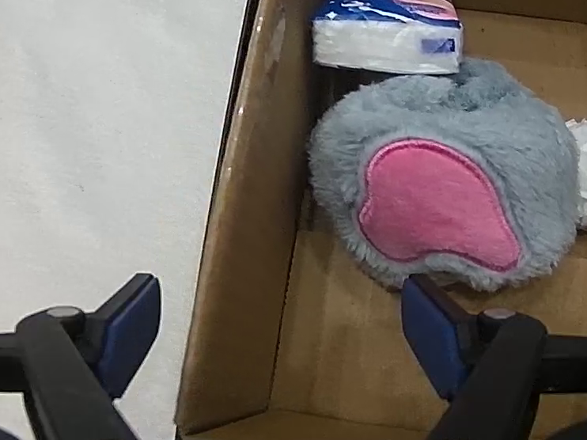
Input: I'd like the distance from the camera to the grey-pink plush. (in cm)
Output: About 16.5 cm.
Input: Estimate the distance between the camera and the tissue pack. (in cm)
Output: About 19.5 cm.
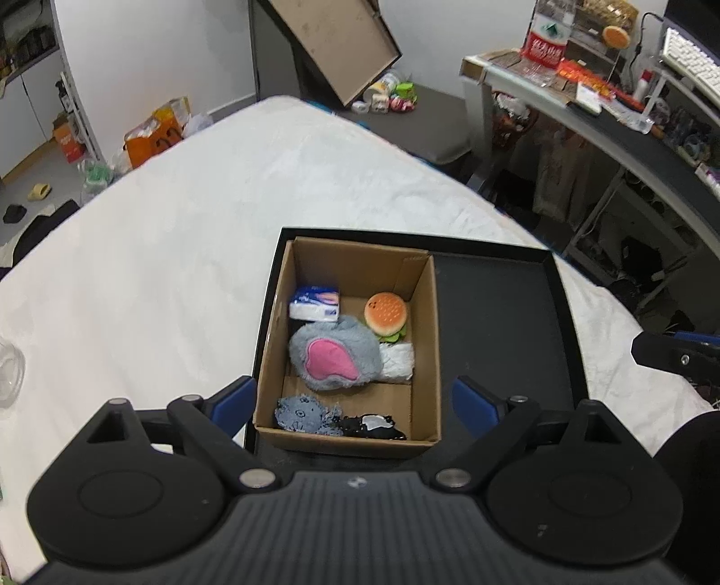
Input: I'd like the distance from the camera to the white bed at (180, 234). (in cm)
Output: About 48.9 cm.
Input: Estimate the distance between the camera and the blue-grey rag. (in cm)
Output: About 30.9 cm.
